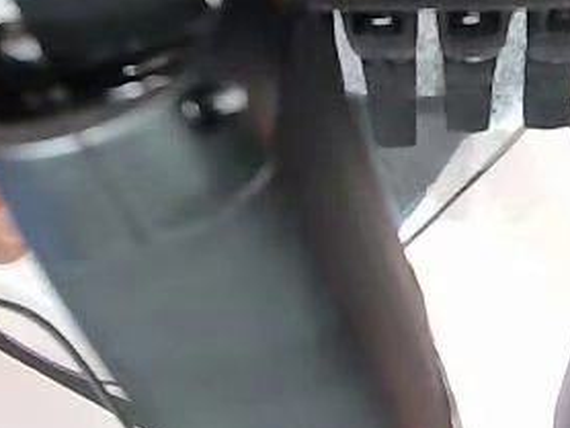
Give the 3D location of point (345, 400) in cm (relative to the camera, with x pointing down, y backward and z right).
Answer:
(1.9, -6.4, 0.6)

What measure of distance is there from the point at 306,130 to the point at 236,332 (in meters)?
0.019

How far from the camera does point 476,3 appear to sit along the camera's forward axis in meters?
0.067

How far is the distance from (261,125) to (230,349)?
2.1 centimetres

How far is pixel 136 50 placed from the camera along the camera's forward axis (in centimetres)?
5.6

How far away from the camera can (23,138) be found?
48mm

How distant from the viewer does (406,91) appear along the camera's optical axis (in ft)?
0.479

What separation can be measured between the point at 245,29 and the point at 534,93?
109 millimetres

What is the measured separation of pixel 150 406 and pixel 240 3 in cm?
3.8

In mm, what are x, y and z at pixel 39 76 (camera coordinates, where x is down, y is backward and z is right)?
(-12, -57, -20)

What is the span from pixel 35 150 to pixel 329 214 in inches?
0.95

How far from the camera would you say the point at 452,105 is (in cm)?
15.4

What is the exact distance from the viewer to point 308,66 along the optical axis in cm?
6.0

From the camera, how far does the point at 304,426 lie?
65mm

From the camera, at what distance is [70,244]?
5.2cm

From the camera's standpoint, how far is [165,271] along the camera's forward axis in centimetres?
5.3

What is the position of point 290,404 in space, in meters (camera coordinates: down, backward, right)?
(0.019, -0.063, 0.001)
